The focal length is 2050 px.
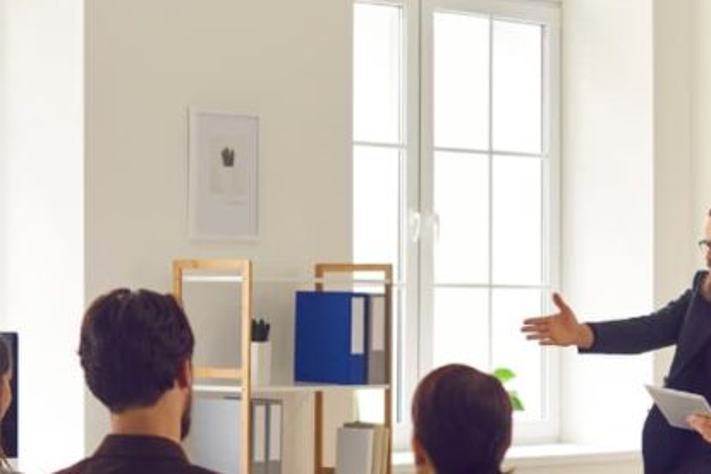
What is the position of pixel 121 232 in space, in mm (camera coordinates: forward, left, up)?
(6375, 728, 13)

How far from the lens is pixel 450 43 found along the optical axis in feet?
26.4

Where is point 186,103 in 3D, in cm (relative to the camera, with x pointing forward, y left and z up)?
(656, 54, 42)

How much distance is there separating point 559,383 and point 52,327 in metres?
2.66

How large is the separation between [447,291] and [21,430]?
2.09 m

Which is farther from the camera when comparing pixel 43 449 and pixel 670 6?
pixel 670 6

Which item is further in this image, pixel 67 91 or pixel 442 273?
pixel 442 273

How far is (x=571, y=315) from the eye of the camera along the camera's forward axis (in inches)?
213

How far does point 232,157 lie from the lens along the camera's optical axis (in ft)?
21.8

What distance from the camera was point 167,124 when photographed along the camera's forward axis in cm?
651

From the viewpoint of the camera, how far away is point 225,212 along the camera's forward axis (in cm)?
660

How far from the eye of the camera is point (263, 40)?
6.77m

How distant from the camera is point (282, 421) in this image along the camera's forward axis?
21.6ft

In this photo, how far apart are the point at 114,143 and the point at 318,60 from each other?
87 cm

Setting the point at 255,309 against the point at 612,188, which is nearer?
the point at 255,309

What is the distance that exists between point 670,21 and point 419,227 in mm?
1350

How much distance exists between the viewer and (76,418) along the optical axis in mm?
6296

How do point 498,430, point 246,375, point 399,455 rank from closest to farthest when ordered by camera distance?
point 498,430 < point 246,375 < point 399,455

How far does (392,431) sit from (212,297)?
2.53 feet

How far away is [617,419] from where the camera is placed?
8164 mm

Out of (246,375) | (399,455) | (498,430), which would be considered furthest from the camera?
(399,455)

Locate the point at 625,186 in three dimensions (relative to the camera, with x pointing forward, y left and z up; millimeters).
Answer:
(8213, -1077, 200)

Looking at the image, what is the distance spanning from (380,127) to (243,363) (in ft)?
5.93
